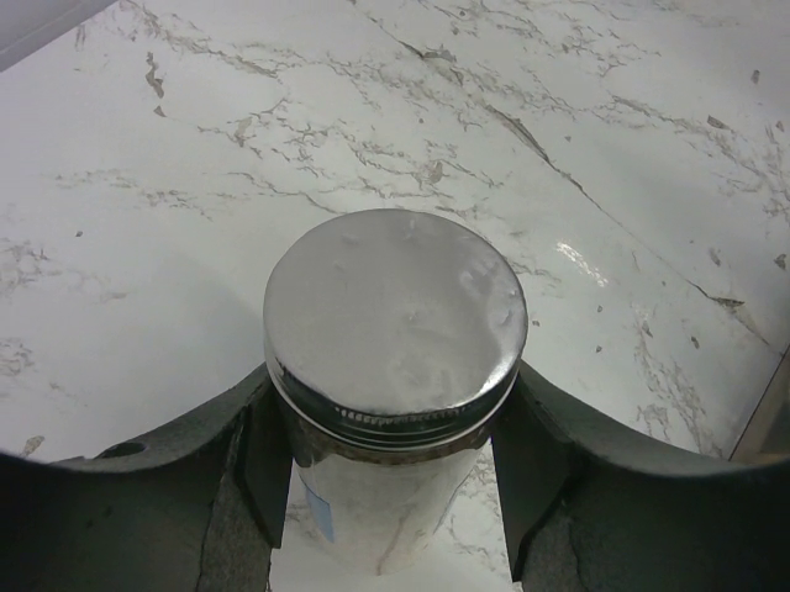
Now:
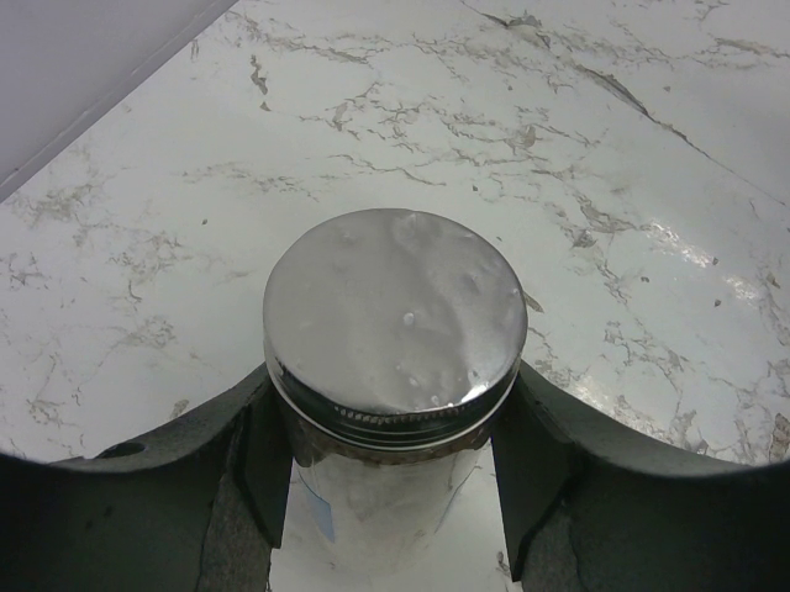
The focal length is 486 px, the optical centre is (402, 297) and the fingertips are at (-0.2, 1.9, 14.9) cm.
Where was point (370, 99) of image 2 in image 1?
[277, 116]
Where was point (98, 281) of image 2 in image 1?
out of view
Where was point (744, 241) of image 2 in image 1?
[626, 291]
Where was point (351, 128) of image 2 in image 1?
[253, 145]
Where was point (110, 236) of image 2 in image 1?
out of view
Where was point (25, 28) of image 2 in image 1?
out of view
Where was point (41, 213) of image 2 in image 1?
out of view
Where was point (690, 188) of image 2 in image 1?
[582, 236]
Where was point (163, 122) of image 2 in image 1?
[36, 115]
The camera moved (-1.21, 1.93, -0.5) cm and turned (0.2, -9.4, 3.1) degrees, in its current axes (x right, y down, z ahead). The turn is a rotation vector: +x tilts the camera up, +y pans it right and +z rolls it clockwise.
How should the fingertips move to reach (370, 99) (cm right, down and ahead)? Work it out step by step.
Same point in image 1: (277, 116)
Lens distortion: small
Without the rotation = (277, 116) rotated by (-0.2, 9.4, -3.1) degrees = (350, 128)
Parallax in y = 128 - 99 = 29 px
Pixels from centre = 128 - 297 = -169 px
Depth = (focal length · move down - pixels from centre · move ahead) / parallax = (486 · 1.93 - (-169) · (-0.5)) / 29 = (937.98 - 84.5) / 29 = 853.48 / 29 = 29.4 cm
Right of the camera = (x - centre x) · depth / focal length = (370 - 402) · 29.4 / 486 = -1.9 cm
Down from the camera = (y - centre y) · depth / focal length = (99 - 297) · 29.4 / 486 = -12.0 cm
Offset = (right, down, depth) - fingertips = (-1.9, -12.0, 29.4) - (-0.2, 1.9, 14.9) = (-1.7, -13.9, 14.5) cm
Would the fingertips close on that exact spot? no
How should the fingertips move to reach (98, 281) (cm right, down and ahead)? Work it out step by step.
Same point in image 1: out of view, so can't triangulate
Estimated depth ≈ 26.7 cm
Right of the camera ≈ -16.9 cm
Down from the camera ≈ -0.9 cm
Offset = (right, down, depth) - fingertips = (-16.9, -0.9, 26.7) - (-0.2, 1.9, 14.9) = (-16.7, -2.8, 11.8) cm
Would the fingertips close on that exact spot? no
